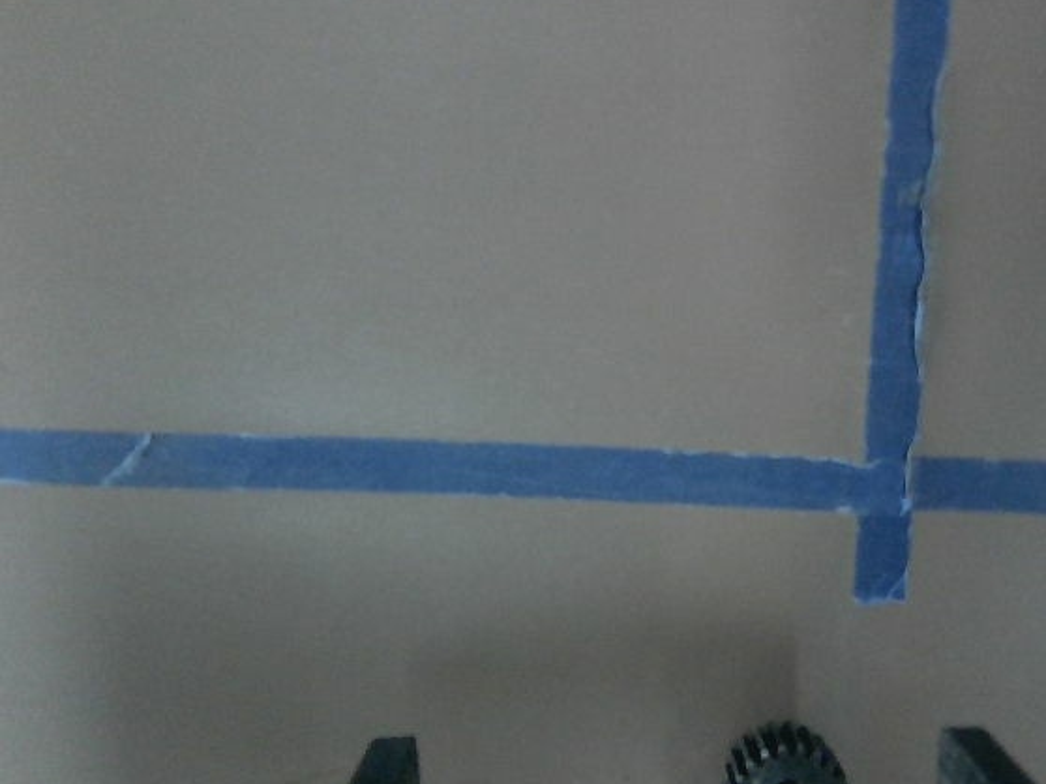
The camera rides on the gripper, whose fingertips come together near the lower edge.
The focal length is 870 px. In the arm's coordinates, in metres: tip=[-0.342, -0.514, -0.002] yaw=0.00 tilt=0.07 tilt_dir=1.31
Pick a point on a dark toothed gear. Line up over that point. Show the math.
Dark toothed gear: pixel (784, 781)
Spot straight below the gripper: (670, 744)
Offset right in the image ≈ 0.021 m
Offset up in the image ≈ -0.005 m
Image right, in the arm's axes = (cos(yaw), sin(yaw)) = (cos(0.00), sin(0.00)) = (1.000, 0.000)
Image up, in the arm's axes = (-sin(yaw), cos(yaw)) = (0.000, 1.000)
Move = offset right × image right + offset up × image up = 0.021 × (1.000, 0.000) + (-0.005) × (0.000, 1.000) = (0.021, -0.005) m
New position = tip + move = (-0.342, -0.514) + (0.021, -0.005) = (-0.321, -0.519) m
Distance to move = √(0.021² + (-0.005)²) = 0.022 m
Lined up before moving (within 0.02 m)? 0.022 ≥ 0.02, so no
